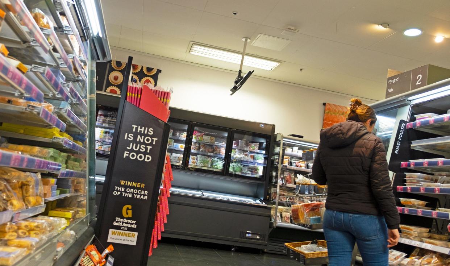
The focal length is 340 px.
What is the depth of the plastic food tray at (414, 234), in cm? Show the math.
Endpoints: (400, 231), (429, 236)
Physical size ≈ 23.3 cm
Apparent size = √((429 − 400)² + (236 − 231)²) = 29 px
Distance from the camera = focal length × physical size ÷ apparent size = 340 × 23.3 ÷ 29 = 273.2 cm
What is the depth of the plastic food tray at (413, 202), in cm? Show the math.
Endpoints: (400, 201), (428, 203)
Physical size ≈ 23.5 cm
Apparent size = √((428 − 400)² + (203 − 201)²) = 28 px
Distance from the camera = focal length × physical size ÷ apparent size = 340 × 23.5 ÷ 28 = 285.4 cm
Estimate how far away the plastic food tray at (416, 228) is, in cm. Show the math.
Endpoints: (399, 227), (429, 230)
Physical size ≈ 24.6 cm
Apparent size = √((429 − 399)² + (230 − 227)²) = 30 px
Distance from the camera = focal length × physical size ÷ apparent size = 340 × 24.6 ÷ 30 = 278.8 cm
